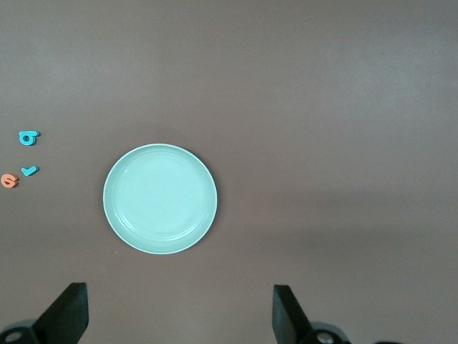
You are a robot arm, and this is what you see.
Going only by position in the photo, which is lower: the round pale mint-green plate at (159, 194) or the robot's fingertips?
the robot's fingertips
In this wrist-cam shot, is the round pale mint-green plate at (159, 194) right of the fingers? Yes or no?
no
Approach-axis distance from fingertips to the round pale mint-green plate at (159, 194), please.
approximately 40.6cm
